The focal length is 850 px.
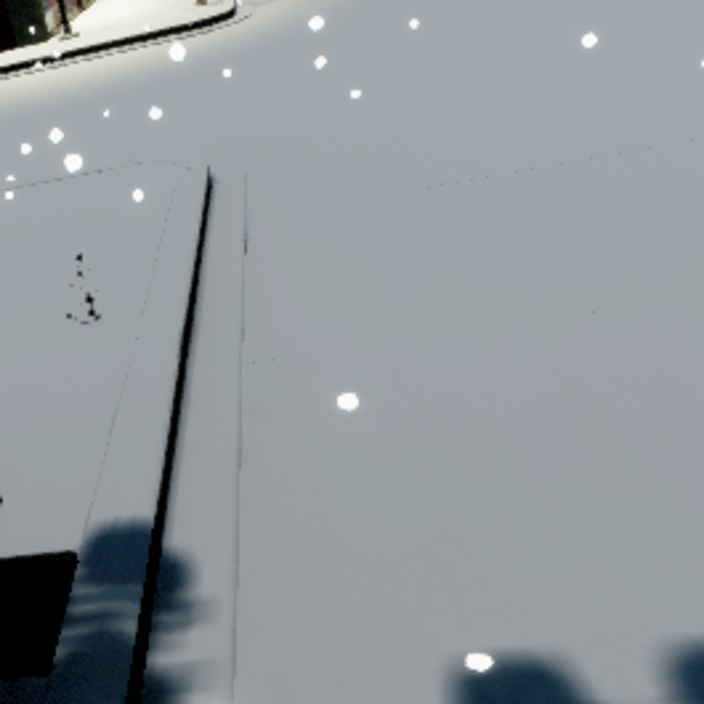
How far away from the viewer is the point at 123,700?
10.7 ft

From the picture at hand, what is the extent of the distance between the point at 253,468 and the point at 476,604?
1597 millimetres

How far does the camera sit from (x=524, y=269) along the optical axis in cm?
693

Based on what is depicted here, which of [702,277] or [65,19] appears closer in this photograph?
[702,277]

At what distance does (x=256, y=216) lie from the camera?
28.9 feet

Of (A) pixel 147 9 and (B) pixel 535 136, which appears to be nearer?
(B) pixel 535 136

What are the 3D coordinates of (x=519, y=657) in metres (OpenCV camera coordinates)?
(0.65, 1.27, 3.71)

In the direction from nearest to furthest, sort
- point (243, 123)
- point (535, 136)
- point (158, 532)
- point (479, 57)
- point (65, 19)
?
point (158, 532) → point (535, 136) → point (243, 123) → point (479, 57) → point (65, 19)

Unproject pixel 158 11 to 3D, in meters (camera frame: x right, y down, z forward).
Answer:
(-5.56, -9.53, 23.68)

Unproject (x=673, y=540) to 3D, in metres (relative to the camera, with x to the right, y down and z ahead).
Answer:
(1.38, 0.87, 4.25)

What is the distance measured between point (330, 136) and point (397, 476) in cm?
696

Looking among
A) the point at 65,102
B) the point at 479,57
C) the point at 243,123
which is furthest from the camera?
the point at 65,102

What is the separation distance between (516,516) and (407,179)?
530cm

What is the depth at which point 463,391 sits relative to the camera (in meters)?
5.51

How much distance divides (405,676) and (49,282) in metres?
5.08

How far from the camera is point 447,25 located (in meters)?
15.8

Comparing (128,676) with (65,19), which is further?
(65,19)

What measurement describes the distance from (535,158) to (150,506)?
6135 millimetres

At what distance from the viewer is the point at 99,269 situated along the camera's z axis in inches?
291

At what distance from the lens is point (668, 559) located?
415 cm

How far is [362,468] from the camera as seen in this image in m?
4.92

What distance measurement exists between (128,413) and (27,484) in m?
0.79

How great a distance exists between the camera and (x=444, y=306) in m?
6.53
